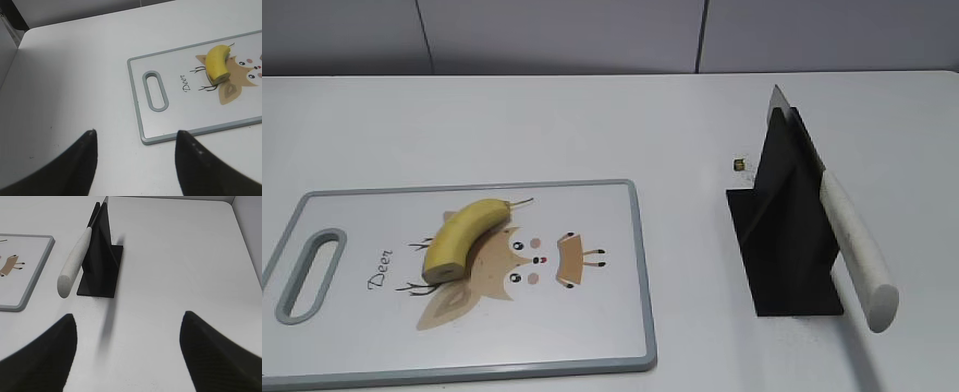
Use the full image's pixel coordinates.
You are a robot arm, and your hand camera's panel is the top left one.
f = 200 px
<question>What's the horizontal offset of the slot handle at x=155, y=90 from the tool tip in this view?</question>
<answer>4.3cm to the right.</answer>
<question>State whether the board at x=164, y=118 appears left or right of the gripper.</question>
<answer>Right.</answer>
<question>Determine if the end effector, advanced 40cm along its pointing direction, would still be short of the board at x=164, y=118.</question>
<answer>No.</answer>
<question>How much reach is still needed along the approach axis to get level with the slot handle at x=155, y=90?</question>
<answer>28.4cm.</answer>
